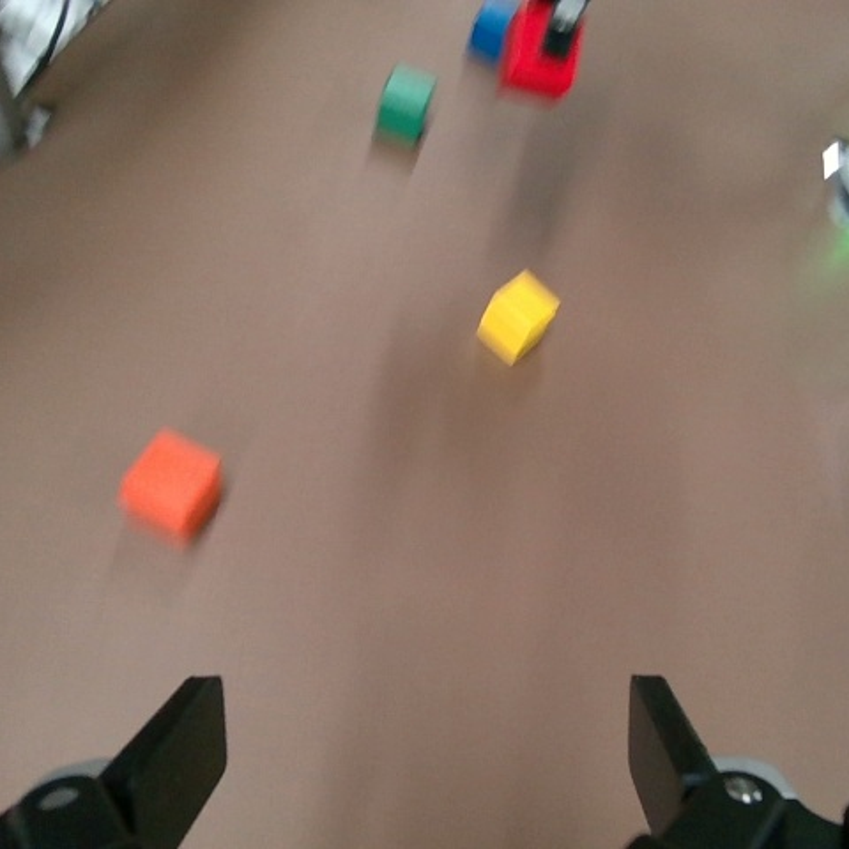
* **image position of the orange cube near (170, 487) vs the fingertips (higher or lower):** higher
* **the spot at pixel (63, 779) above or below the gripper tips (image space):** below
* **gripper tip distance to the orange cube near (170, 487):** 0.39 metres
